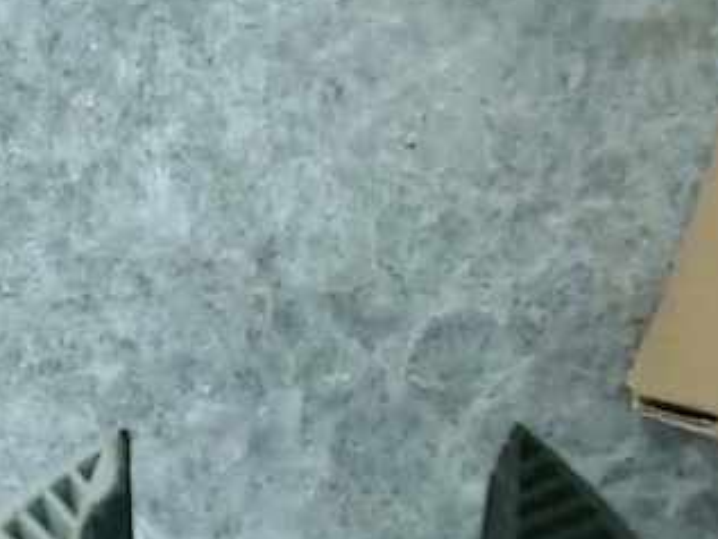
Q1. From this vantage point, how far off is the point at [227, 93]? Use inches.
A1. 6.4

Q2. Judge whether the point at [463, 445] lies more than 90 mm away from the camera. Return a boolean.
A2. True

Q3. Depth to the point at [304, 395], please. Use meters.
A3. 0.166

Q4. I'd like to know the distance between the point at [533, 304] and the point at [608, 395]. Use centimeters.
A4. 2.0

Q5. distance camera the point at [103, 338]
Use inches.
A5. 6.3

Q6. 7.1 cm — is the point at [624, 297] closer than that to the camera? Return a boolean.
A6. False

